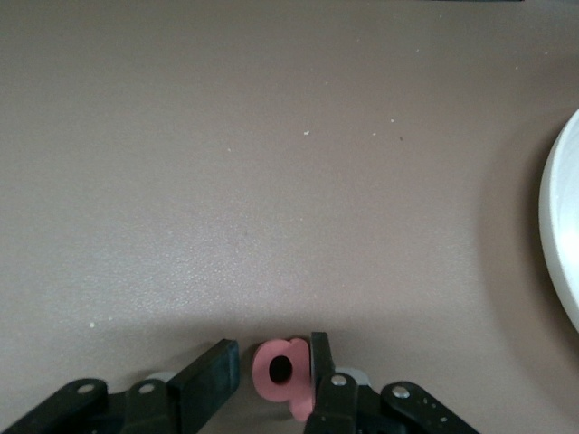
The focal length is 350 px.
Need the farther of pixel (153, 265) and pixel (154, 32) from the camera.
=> pixel (154, 32)
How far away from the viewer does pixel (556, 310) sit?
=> 18.6 cm
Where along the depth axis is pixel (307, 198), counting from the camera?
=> 17.9 cm
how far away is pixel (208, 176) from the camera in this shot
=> 17.4 cm
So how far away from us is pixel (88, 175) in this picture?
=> 16.4 cm
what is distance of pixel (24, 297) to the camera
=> 14.6 cm
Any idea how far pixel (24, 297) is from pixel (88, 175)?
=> 5.9 cm
